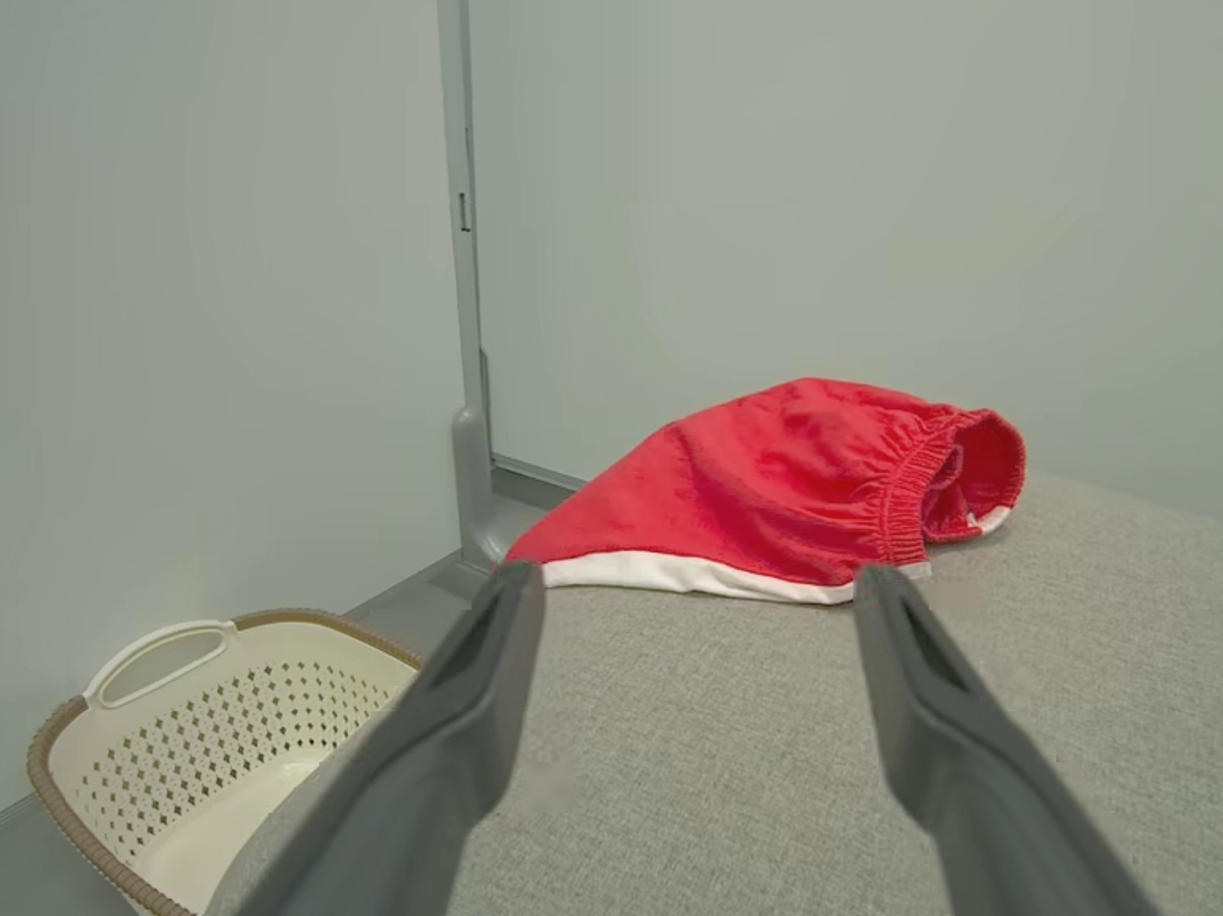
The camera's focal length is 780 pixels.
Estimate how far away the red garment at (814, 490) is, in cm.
43.1
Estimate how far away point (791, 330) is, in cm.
88.3
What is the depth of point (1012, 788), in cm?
7.2
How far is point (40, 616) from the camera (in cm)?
53.3
